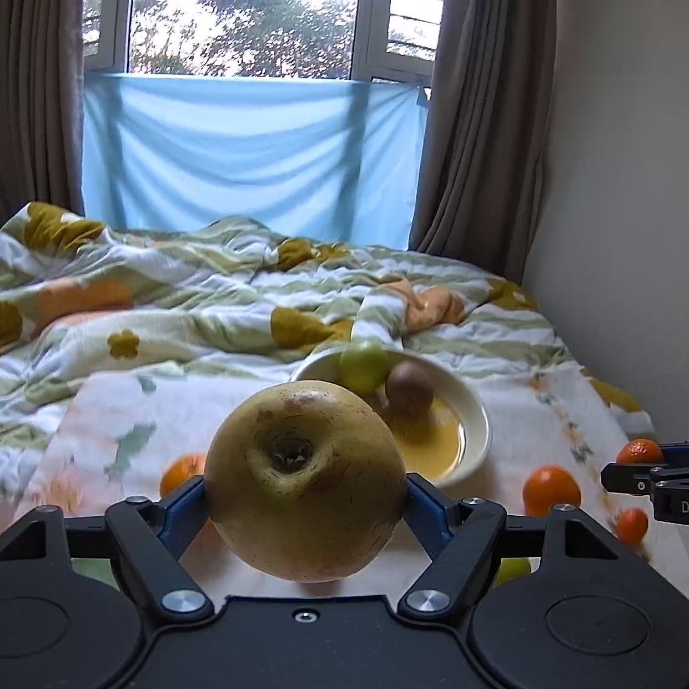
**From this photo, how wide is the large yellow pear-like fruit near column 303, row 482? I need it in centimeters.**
6.2 centimeters

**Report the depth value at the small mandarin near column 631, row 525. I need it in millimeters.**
288 millimeters

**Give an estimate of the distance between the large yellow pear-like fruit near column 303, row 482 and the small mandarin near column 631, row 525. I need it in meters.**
0.372 meters

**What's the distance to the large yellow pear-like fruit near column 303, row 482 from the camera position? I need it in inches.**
4.4 inches

